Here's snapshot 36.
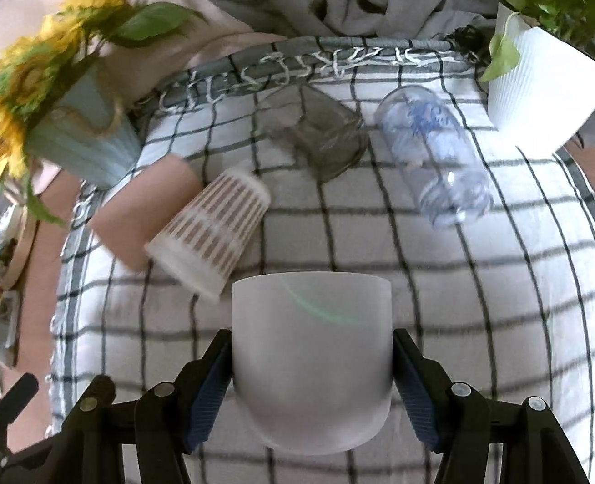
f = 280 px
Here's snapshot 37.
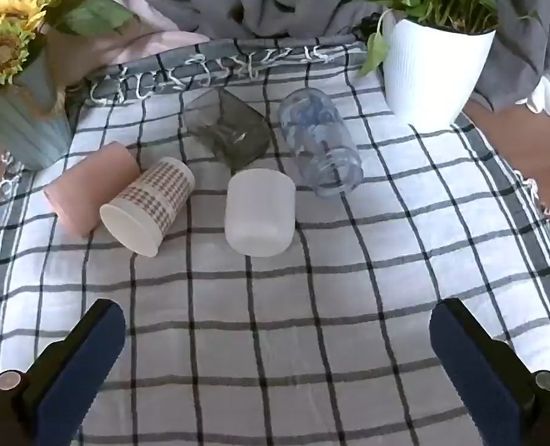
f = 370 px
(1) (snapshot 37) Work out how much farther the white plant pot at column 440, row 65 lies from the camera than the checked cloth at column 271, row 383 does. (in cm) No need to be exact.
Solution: 6 centimetres, approximately.
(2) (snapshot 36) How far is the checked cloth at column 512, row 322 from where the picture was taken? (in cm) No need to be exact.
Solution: 17 centimetres or so.
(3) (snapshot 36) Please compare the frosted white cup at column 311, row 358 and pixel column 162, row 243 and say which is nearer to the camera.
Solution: The frosted white cup at column 311, row 358 is the nearer one.
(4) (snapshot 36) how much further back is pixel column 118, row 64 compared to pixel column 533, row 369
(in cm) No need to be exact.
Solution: 13 centimetres.
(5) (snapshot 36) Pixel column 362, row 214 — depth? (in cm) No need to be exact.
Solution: 23 centimetres from the camera.
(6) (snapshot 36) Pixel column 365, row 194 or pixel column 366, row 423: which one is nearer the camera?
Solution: Pixel column 366, row 423, by the look of it.
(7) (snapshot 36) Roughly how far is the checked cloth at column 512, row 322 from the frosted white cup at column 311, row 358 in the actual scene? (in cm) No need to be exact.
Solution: Roughly 19 centimetres.
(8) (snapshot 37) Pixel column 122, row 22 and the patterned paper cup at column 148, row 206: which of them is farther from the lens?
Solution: Looks like pixel column 122, row 22.
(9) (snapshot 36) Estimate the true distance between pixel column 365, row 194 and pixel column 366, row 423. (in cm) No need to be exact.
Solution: 20 centimetres
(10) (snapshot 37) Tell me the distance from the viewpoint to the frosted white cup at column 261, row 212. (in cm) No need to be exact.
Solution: I'd estimate 33 centimetres.
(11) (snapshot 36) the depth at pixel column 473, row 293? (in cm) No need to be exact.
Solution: 19 centimetres, roughly.
